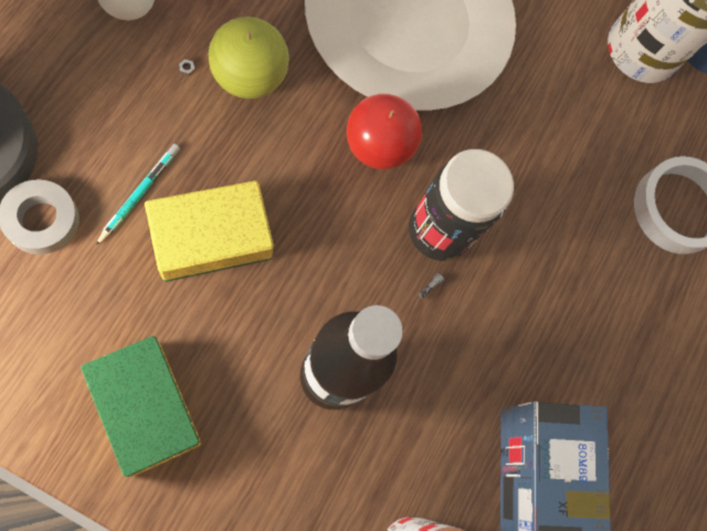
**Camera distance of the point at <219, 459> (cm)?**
64.6 centimetres.

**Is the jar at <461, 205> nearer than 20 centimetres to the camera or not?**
No.

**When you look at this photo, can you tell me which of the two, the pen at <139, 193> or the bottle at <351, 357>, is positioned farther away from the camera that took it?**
The pen.

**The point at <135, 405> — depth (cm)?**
61.2 centimetres.

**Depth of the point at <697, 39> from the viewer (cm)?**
71.0 centimetres.

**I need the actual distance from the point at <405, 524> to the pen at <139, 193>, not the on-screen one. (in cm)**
36.3 centimetres.

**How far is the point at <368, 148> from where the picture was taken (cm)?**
68.3 centimetres.

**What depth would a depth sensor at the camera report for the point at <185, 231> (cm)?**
65.0 centimetres.

